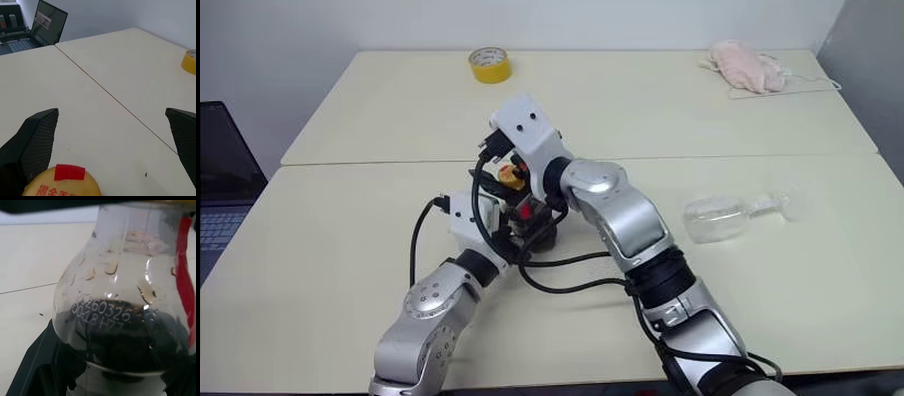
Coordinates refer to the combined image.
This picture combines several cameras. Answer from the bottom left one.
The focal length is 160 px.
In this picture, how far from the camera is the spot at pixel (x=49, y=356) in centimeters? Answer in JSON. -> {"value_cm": 6.2}
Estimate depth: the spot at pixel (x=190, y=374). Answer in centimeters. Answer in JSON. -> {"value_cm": 6.6}
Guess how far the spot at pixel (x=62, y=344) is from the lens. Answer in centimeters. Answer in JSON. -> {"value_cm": 6.8}
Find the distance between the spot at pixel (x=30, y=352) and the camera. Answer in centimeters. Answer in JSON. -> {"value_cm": 6.4}
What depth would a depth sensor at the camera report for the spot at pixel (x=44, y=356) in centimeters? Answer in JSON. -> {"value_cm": 6.2}
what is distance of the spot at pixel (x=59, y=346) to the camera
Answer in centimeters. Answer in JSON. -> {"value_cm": 6.8}
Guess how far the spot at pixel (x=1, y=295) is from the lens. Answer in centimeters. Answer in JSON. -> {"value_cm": 22.5}
